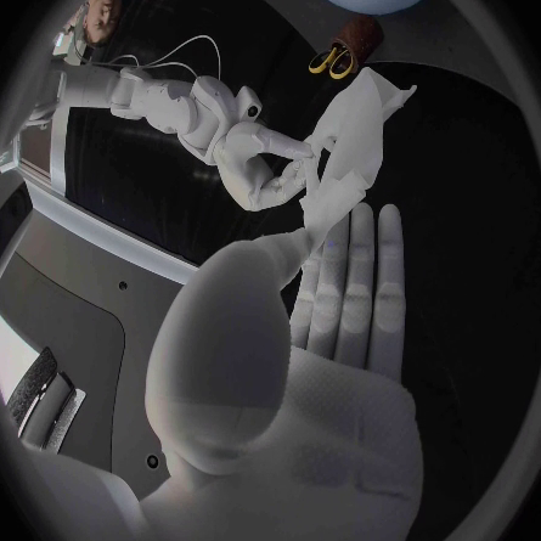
1. How far does the camera sit from pixel (162, 215)? Tell me briefly.
Estimated at 1.21 m.
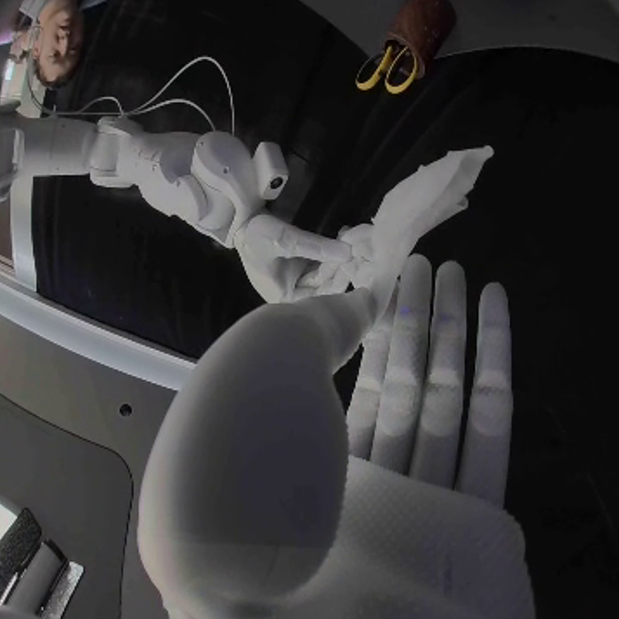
2. How far does the camera sit from pixel (205, 255)? Tell me briefly.
Estimated at 1.24 m.
